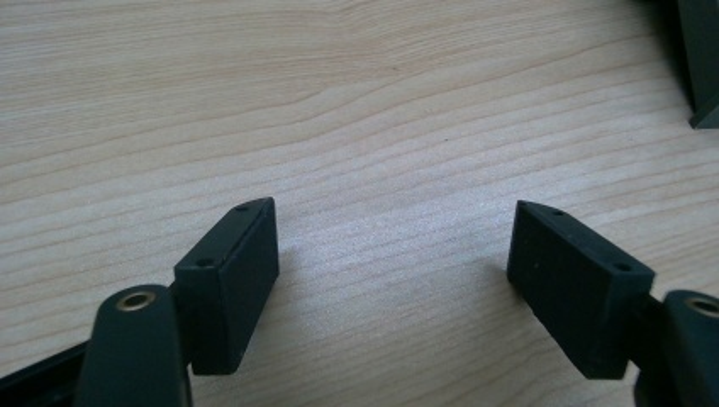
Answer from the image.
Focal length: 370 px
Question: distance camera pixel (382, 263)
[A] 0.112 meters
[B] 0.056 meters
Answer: A

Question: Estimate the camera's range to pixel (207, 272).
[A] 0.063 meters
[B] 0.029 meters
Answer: A

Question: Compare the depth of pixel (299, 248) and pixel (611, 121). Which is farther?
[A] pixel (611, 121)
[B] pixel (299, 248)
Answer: A

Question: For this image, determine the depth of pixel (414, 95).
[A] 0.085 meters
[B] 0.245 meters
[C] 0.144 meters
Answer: C

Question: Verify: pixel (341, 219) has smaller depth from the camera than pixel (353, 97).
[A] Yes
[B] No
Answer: A

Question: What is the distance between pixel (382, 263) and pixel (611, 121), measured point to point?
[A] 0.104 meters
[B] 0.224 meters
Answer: A

